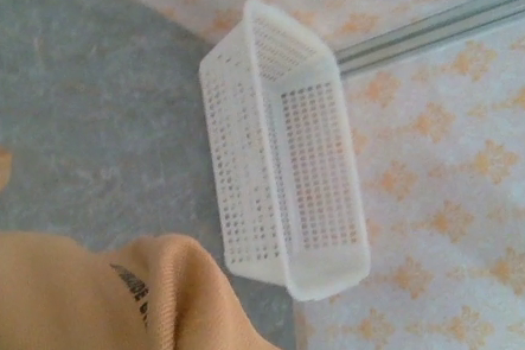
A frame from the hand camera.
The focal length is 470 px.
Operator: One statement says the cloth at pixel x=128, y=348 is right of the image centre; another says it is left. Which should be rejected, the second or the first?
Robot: The first
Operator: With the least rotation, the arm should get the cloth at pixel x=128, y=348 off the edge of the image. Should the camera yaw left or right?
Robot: Right
